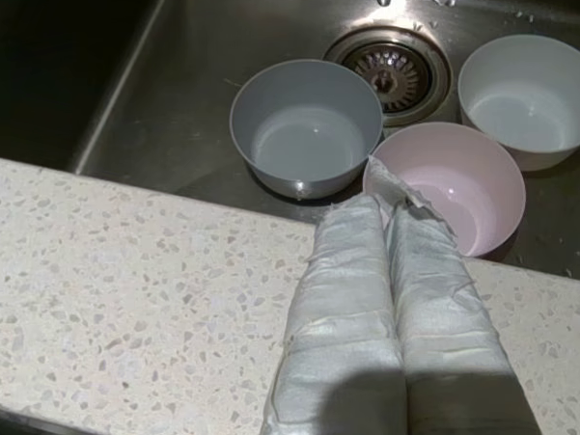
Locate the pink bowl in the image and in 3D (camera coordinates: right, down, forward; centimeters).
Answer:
(450, 181), at (12.6, -2.8, 48.7)

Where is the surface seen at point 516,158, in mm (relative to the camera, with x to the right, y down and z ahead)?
(180, -46, 490)

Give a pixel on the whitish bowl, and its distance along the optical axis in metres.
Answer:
(535, 96), 0.532 metres

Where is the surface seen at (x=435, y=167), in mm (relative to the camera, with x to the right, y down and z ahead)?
(115, -39, 490)

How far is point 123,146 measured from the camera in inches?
21.19

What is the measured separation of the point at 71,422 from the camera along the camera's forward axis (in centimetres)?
21.1

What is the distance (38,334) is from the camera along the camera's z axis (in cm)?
22.7

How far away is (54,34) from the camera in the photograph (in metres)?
0.485

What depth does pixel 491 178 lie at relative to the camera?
1.570ft

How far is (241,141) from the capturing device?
20.15 inches

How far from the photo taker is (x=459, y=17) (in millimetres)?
589

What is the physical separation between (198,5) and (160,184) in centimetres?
19.7

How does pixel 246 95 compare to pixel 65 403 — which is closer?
pixel 65 403

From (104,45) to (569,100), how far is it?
39.6 cm

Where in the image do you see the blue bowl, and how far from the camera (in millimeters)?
[305,125], 536 millimeters

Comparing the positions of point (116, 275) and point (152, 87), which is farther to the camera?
point (152, 87)

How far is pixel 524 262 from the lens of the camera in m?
0.468

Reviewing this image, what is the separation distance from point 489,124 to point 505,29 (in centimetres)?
11.5

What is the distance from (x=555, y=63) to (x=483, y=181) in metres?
0.139

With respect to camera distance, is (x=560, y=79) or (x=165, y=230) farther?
(x=560, y=79)
